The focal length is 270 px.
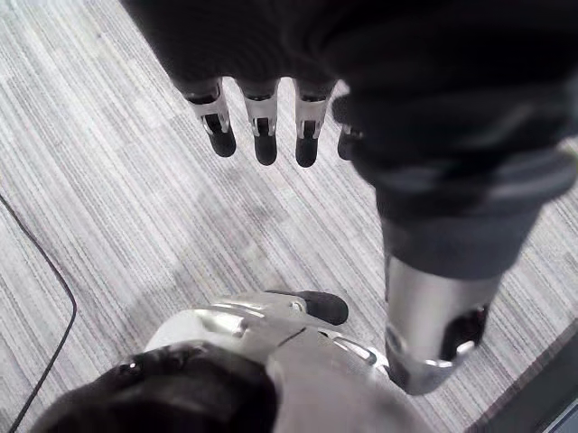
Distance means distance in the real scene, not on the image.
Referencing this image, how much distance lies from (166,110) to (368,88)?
2.189ft

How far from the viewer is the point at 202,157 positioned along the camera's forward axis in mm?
600

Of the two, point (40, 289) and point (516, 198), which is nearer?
point (516, 198)

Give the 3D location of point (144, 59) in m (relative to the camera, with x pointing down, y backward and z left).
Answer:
(-0.379, -0.628, 0.348)

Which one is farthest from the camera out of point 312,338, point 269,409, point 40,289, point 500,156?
point 40,289

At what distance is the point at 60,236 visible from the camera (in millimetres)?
557

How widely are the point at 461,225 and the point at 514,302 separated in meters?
0.696

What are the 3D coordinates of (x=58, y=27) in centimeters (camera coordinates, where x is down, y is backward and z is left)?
(-46.4, -63.1, 56.0)

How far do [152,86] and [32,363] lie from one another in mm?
615

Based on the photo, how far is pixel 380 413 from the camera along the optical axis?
0.504ft

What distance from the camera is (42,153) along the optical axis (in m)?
0.581

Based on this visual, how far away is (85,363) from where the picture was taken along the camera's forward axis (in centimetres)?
52.3

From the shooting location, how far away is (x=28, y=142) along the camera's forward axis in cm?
58.4

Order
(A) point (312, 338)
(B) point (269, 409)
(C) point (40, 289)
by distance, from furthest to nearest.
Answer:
(C) point (40, 289) → (A) point (312, 338) → (B) point (269, 409)

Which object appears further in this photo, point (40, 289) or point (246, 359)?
point (40, 289)

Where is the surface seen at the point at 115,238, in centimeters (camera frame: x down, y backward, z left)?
(2.8, -56.3, 37.3)

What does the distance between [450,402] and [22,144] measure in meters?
1.045

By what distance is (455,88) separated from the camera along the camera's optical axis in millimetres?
54

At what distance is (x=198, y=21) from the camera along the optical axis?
6.9cm

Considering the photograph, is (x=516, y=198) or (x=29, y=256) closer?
(x=516, y=198)

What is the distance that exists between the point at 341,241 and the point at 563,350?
0.517 meters

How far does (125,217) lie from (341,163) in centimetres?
47.8

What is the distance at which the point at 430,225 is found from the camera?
0.231ft
